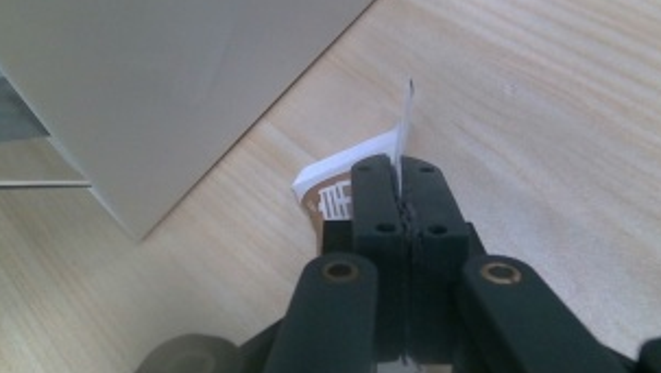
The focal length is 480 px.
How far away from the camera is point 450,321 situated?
7.8cm

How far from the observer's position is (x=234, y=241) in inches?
5.14

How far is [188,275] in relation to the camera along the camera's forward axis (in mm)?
129

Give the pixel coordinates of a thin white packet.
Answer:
[341, 169]

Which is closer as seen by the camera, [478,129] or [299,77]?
[478,129]

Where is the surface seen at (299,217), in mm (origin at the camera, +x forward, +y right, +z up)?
(129, -8, -8)

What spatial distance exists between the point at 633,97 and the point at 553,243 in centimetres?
4.8

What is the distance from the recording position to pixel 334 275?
73mm

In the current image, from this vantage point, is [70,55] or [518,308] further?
[70,55]

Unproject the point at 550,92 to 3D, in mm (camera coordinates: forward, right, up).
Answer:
(128, 61, 26)

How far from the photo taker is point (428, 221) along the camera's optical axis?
0.081 meters

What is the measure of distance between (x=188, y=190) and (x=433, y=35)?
8.8 cm

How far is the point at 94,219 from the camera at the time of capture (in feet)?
0.471

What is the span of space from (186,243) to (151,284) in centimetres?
1.4

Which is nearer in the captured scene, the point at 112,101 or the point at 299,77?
the point at 112,101

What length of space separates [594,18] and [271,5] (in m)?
0.094

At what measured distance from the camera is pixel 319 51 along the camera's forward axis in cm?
14.8

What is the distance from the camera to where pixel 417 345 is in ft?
0.264
